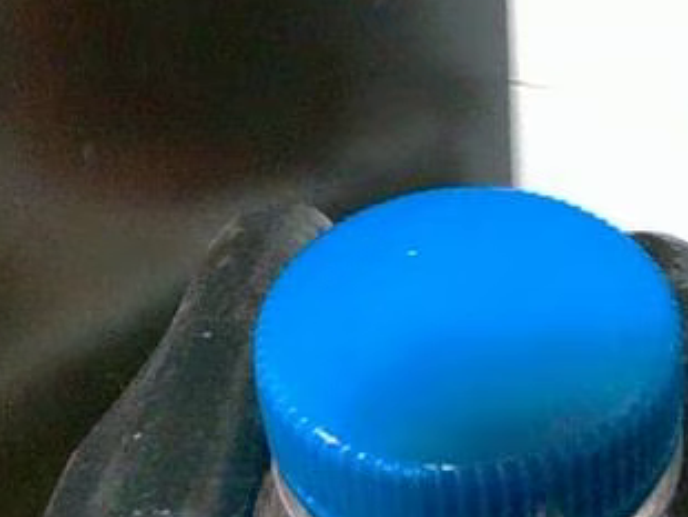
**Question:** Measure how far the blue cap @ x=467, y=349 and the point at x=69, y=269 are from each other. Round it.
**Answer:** 30 cm or so.

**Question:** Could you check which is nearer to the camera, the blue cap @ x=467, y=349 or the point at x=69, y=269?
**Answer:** Looks like the blue cap @ x=467, y=349.

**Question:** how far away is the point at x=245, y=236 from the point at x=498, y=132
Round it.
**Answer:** It comes to 49 cm.

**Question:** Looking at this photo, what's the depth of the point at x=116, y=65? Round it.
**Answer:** Its depth is about 33 cm.

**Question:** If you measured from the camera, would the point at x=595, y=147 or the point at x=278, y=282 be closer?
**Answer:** Closer: the point at x=278, y=282

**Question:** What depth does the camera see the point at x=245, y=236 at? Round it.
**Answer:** The depth is 9 cm.

